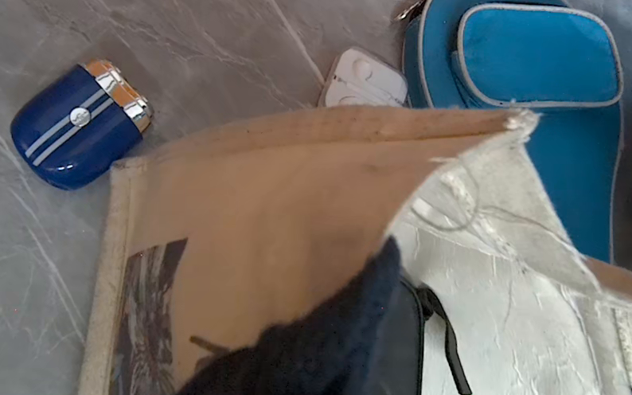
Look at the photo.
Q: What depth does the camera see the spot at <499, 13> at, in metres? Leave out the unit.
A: 0.399
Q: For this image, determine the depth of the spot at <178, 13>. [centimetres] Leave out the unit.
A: 37.2
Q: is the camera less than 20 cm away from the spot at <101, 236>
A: no
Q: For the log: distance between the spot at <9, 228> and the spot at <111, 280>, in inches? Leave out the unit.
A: 2.5
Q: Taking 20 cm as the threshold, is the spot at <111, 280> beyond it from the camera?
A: yes
